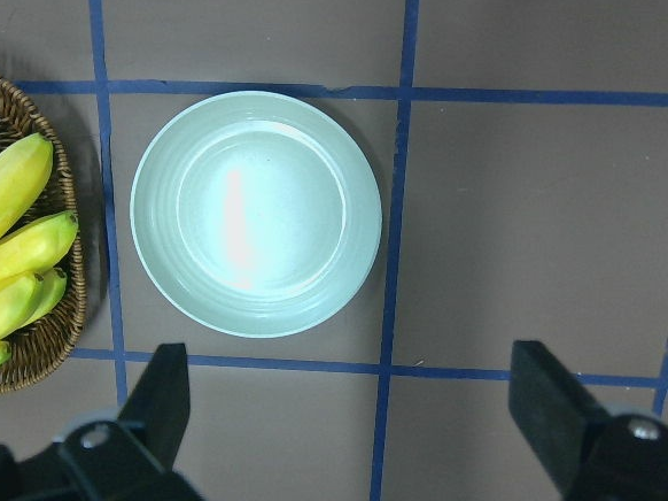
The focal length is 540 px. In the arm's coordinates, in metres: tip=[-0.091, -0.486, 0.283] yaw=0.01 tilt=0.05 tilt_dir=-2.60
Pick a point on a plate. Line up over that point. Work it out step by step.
Plate: pixel (256, 214)
Where the gripper would land: (346, 193)
Offset right in the picture ≈ -0.072 m
Offset up in the picture ≈ -0.017 m
Picture right, in the arm's axes = (cos(yaw), sin(yaw)) = (cos(0.01), sin(0.01)) = (1.000, 0.010)
Picture up, in the arm's axes = (-sin(yaw), cos(yaw)) = (-0.010, 1.000)
Move = offset right × picture right + offset up × picture up = -0.072 × (1.000, 0.010) + (-0.017) × (-0.010, 1.000) = (-0.072, -0.018) m
Goal = tip + move = (-0.091, -0.486) + (-0.072, -0.018) = (-0.163, -0.504) m
Distance to move = √((-0.072)² + (-0.018)²) = 0.074 m
Lined up before the move (within 0.02 m)? 0.074 ≥ 0.02, so no
